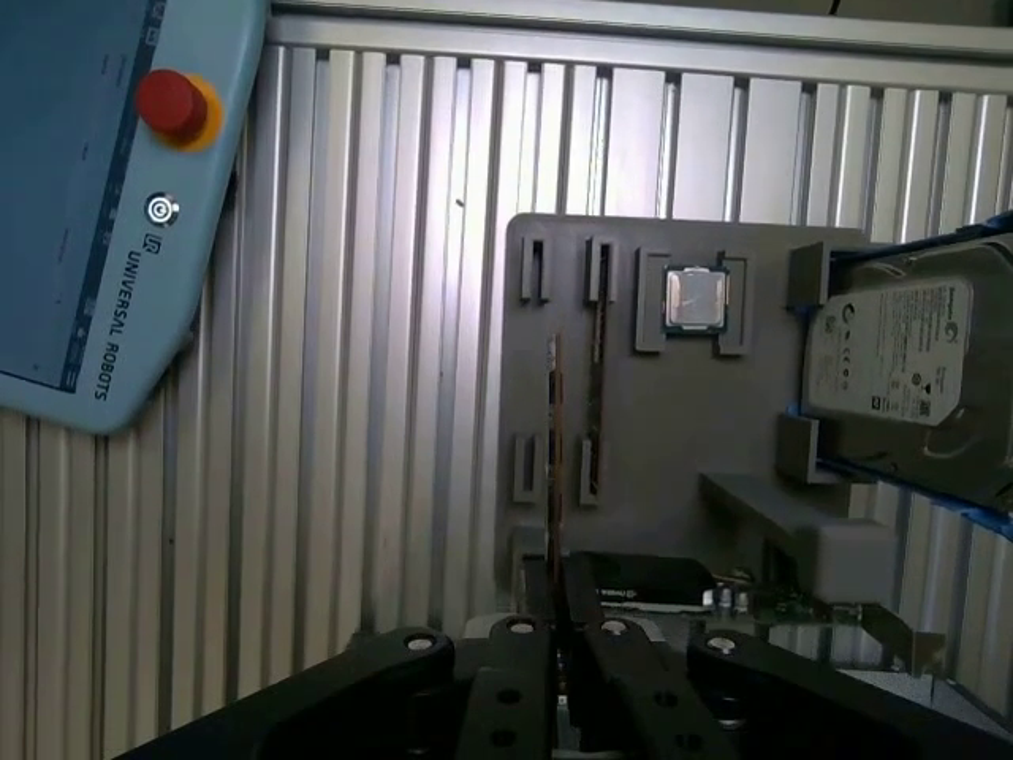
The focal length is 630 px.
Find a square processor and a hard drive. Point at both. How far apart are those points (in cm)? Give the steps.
Square processor: at (694, 288), depth: about 34.0 cm
Hard drive: at (909, 341), depth: about 26.6 cm
Gap across the image: about 7.9 cm
Depth gap = 34.0 - 26.6 = 7.4 cm
Total distance = sqrt(gap across the image^2 + depth gap^2) = sqrt(7.9^2 + 7.4^2) = 10.8 cm
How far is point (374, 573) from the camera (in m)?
0.366
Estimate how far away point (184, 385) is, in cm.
35.6
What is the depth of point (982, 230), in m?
0.229
